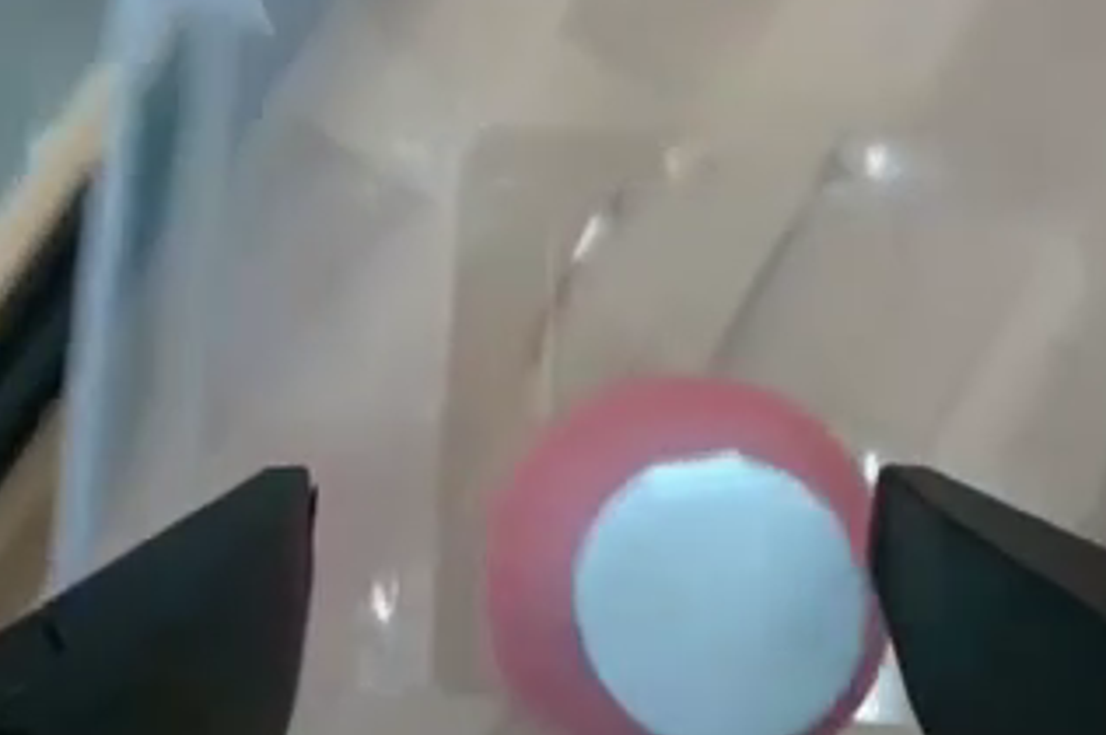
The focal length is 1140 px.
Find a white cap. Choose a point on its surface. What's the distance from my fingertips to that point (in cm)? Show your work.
Where the fingertips would meet: pixel (602, 509), depth: about 11.0 cm
White cap: pixel (715, 568), depth: about 10.8 cm
Forward = object depth - fingertip depth = 10.8 - 11.0 = -0.2 cm
Right of the fingertips: about 1.1 cm
Down from the fingertips: about 0.5 cm
Distance = sqrt(forward^2 + right^2 + down^2) = sqrt((-0.2)^2 + 1.1^2 + 0.5^2) = 1.2 cm
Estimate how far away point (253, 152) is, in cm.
29.2
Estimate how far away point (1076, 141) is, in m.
0.280
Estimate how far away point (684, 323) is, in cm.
27.9
